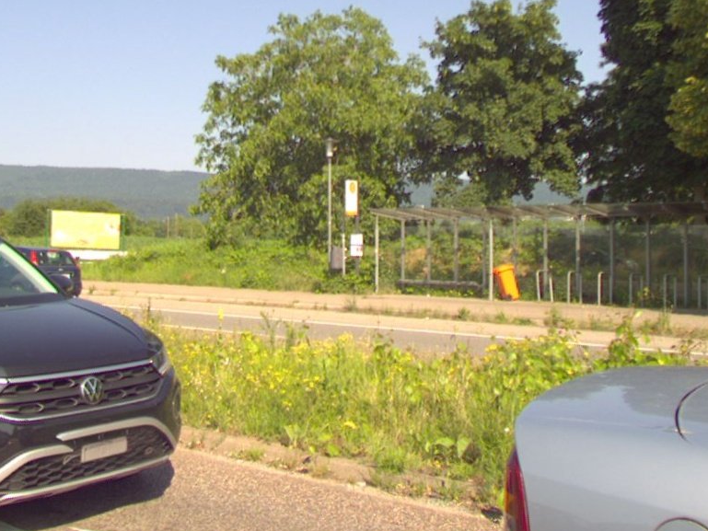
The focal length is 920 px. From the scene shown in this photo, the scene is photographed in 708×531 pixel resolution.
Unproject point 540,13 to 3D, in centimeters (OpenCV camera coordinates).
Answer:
(652, -861, 3261)

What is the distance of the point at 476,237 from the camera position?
32.9 meters

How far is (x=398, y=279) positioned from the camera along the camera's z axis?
2923 centimetres

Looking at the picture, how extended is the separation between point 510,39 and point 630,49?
12.8 ft

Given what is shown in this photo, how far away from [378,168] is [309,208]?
144 inches

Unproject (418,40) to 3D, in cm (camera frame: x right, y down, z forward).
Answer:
(241, -823, 3461)

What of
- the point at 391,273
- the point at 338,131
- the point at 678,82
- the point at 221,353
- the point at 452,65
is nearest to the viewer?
the point at 221,353

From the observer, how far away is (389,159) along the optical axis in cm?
3438

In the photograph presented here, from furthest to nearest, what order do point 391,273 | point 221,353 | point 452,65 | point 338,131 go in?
point 452,65, point 338,131, point 391,273, point 221,353

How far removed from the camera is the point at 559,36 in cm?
3217

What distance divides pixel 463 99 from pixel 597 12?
17.0ft

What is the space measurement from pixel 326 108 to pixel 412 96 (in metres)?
3.68

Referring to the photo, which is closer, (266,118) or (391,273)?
(391,273)

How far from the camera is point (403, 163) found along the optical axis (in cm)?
3889

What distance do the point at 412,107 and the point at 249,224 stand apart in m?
7.40

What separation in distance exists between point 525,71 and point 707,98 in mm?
11827

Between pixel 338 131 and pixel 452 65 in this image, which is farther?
pixel 452 65

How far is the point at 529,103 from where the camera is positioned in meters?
31.9

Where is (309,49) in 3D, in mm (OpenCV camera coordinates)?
(-1640, -7713, 33261)

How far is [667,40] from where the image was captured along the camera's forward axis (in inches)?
1157

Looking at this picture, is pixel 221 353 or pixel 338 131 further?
pixel 338 131

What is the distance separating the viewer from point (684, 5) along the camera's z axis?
81.0ft

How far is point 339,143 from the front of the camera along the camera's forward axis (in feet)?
112
